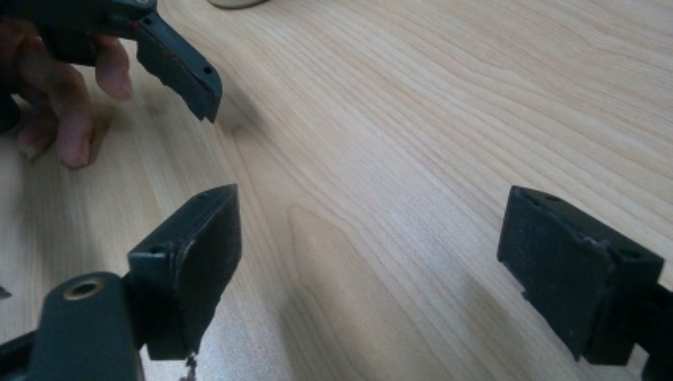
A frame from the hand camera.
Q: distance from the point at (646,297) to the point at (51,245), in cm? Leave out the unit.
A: 18.9
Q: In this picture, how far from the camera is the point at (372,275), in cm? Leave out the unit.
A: 11.8
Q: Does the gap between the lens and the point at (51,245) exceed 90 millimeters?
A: yes
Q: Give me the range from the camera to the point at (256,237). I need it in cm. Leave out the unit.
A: 13.2
